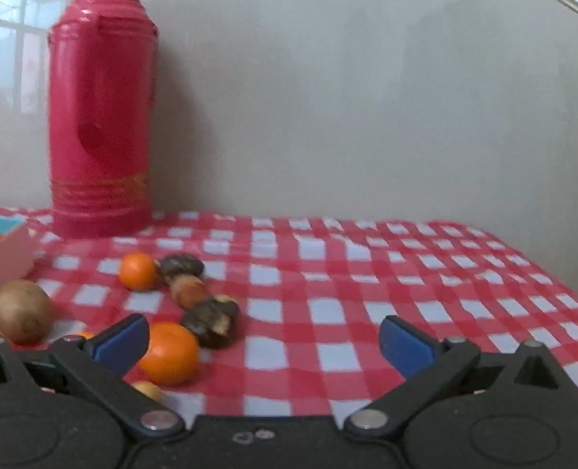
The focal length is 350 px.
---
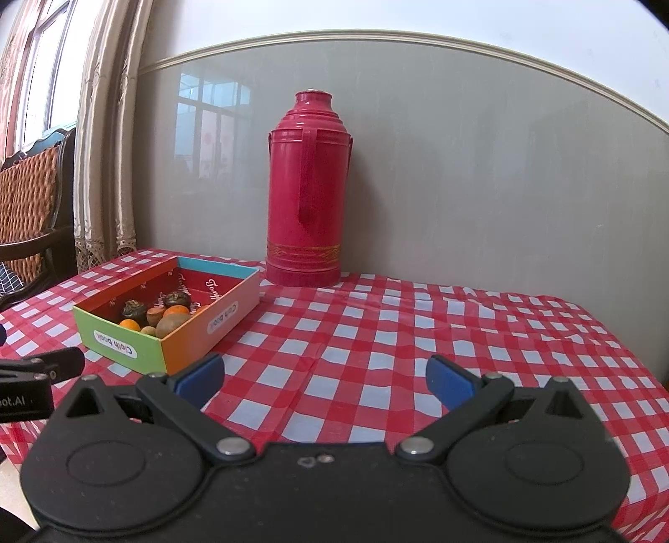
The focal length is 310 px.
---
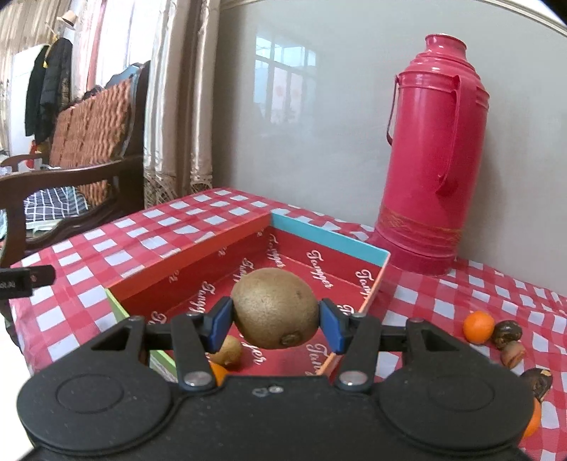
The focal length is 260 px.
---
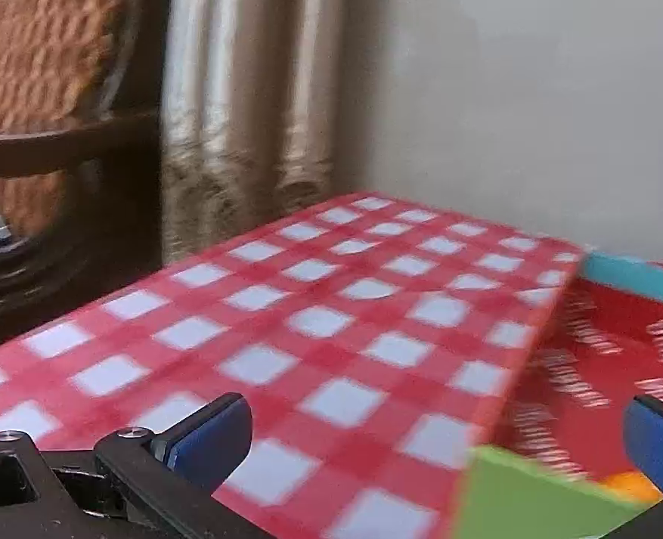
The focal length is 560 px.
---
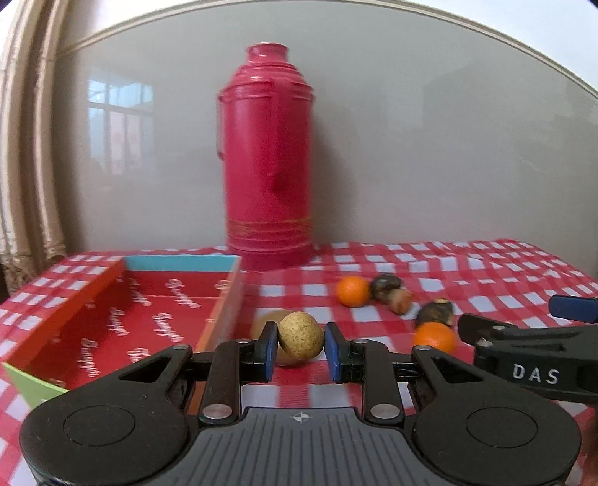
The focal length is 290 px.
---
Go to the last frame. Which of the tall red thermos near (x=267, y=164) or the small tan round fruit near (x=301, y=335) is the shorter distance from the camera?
Of the tall red thermos near (x=267, y=164) and the small tan round fruit near (x=301, y=335), the shallower in depth is the small tan round fruit.
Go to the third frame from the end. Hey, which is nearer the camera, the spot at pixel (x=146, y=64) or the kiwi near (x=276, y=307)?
From the camera's viewpoint, the closer of the spot at pixel (x=146, y=64) and the kiwi near (x=276, y=307) is the kiwi near (x=276, y=307).
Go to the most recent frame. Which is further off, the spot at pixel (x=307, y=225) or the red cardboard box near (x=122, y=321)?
Comparing the spot at pixel (x=307, y=225) with the red cardboard box near (x=122, y=321), the object at greater depth is the spot at pixel (x=307, y=225).
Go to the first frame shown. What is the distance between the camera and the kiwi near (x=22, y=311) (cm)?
Along the camera's viewing axis, the kiwi near (x=22, y=311) is 21 cm out.
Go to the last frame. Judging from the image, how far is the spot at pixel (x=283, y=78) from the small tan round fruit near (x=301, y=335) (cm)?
Going straight from the spot at pixel (x=283, y=78) to the small tan round fruit near (x=301, y=335) covers 33 cm.
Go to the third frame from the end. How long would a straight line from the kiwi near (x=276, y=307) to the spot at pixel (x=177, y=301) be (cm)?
The direct distance between the kiwi near (x=276, y=307) and the spot at pixel (x=177, y=301) works out to 18 cm.
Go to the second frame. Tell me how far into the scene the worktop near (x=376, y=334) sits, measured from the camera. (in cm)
Seen from the camera, the worktop near (x=376, y=334) lies at a depth of 43 cm.
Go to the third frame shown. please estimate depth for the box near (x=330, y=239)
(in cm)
The depth of the box near (x=330, y=239) is 33 cm.
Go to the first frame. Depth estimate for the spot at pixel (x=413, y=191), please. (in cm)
The camera's distance to the spot at pixel (x=413, y=191) comes out to 60 cm.
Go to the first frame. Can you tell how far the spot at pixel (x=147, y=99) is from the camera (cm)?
The distance between the lens and the spot at pixel (x=147, y=99) is 43 cm.
